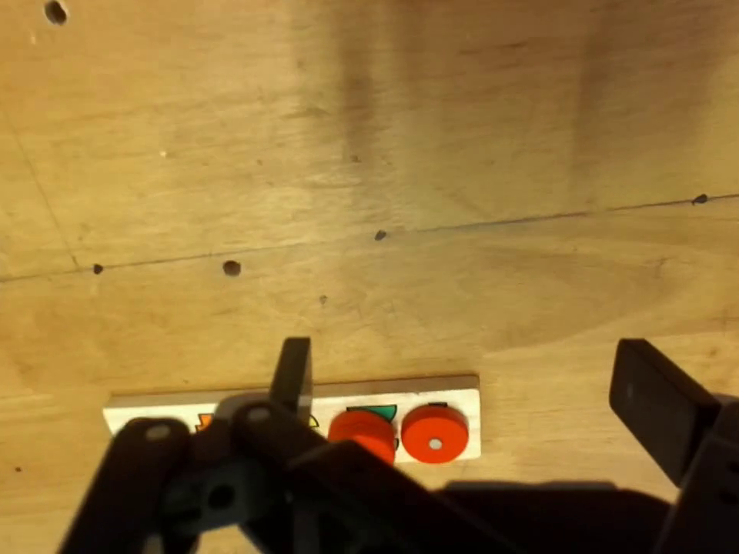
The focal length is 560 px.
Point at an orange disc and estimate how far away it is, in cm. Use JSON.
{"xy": [436, 424], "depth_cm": 30.5}
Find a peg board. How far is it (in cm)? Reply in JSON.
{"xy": [391, 397], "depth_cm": 31.1}
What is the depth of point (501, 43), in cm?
22.6
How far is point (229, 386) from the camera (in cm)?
32.9
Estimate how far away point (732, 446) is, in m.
0.097
